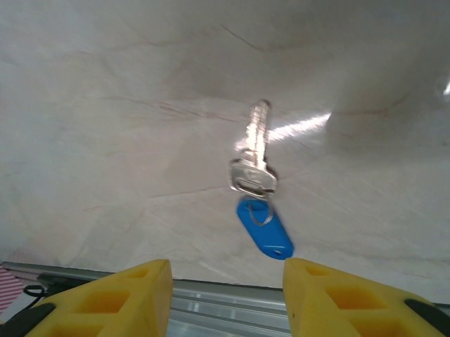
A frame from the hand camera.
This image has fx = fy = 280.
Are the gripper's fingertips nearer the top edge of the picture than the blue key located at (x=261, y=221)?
No.
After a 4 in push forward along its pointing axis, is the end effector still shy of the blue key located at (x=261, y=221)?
No.
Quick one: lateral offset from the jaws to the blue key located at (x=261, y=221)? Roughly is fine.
Just about 0.02 m right.
